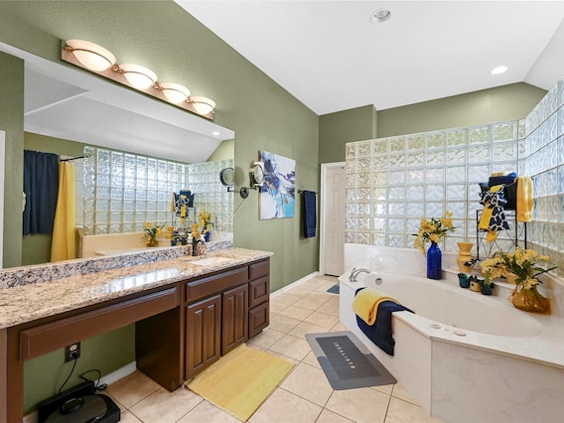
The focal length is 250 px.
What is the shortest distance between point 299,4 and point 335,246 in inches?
135

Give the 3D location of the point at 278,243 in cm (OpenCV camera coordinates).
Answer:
(-5, 44, 346)

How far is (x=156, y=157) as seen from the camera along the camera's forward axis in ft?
6.49

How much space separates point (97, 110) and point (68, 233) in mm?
829

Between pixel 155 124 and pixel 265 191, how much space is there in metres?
1.48

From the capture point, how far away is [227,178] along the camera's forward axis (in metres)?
2.58

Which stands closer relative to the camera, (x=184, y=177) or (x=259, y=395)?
(x=259, y=395)

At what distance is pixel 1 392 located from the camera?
1.01 meters

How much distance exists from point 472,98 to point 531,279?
2848mm

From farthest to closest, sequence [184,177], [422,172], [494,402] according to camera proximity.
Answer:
[422,172]
[184,177]
[494,402]

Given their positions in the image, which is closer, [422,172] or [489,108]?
[422,172]

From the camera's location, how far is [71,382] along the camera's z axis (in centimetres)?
151

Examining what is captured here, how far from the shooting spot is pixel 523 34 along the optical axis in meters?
2.41

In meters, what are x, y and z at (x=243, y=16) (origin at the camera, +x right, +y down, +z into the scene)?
(-0.34, -1.73, 2.22)

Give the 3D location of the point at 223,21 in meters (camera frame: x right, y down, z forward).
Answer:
(-0.53, -1.74, 2.28)

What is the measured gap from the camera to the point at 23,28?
129cm

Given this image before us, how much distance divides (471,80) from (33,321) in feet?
15.2

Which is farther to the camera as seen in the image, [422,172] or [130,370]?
[422,172]

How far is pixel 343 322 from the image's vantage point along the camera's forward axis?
262 cm

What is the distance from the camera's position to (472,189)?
2646mm

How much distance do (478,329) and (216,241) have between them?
239 cm

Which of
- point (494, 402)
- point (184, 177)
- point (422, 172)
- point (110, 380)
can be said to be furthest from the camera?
point (422, 172)

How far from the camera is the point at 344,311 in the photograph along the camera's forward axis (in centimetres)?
262
